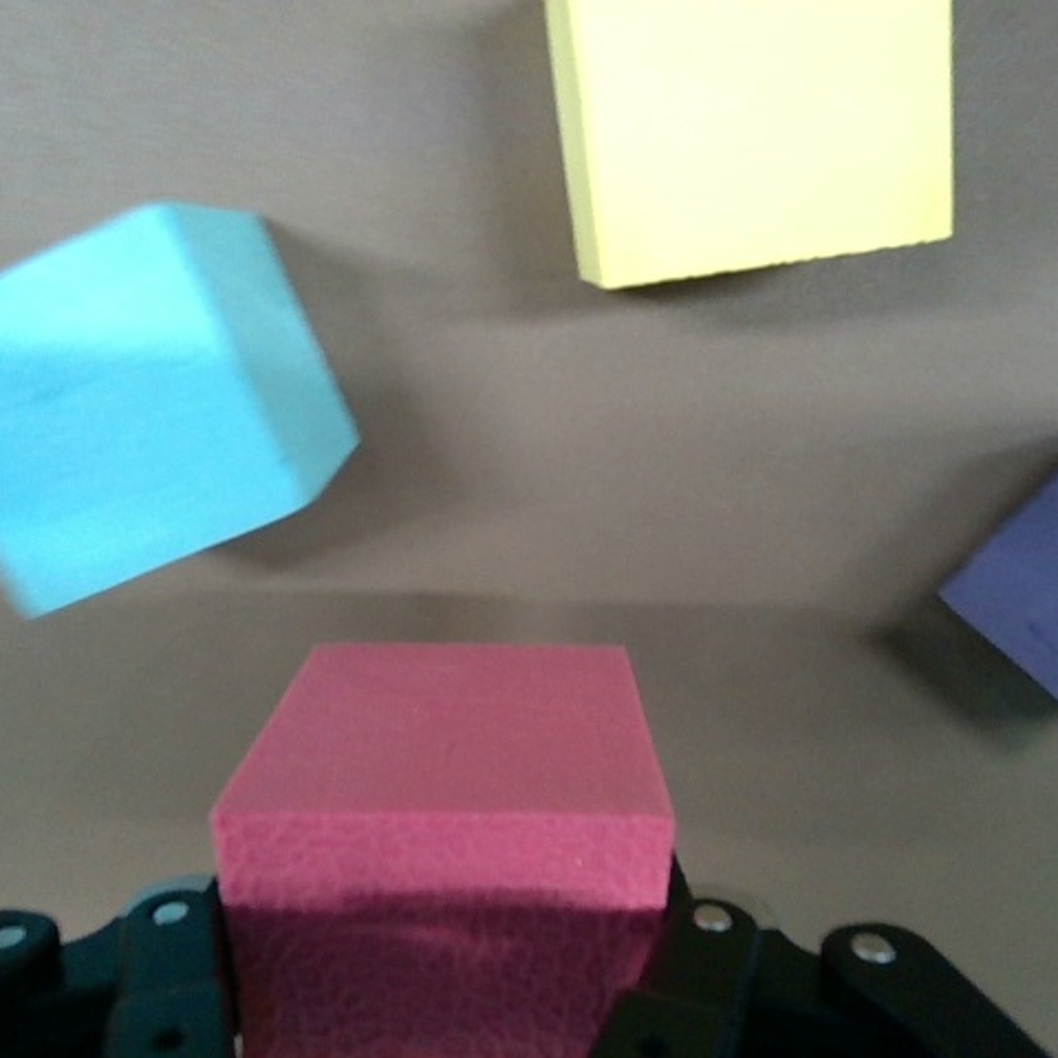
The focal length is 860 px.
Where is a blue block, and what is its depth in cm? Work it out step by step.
Location: (122, 406)
Opposite edges: (45, 251), (188, 554)
Size in pixels = sqrt((188 - 45)**2 + (554 - 251)**2) = 335 px
Real size ~ 5.8 cm
Distance from the camera = focal length * real size / size in pixels = 860 * 5.8 / 335 = 14.9 cm
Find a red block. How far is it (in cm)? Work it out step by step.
Location: (446, 816)
Opposite edges: (217, 850), (671, 850)
Size in pixels = 671 - 217 = 454 px
Real size ~ 6.0 cm
Distance from the camera = focal length * real size / size in pixels = 860 * 6.0 / 454 = 11.4 cm
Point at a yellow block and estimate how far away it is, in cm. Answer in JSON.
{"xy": [743, 133], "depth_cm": 13.8}
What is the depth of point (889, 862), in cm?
25.3
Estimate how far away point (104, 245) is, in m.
0.145
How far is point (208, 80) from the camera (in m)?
0.190
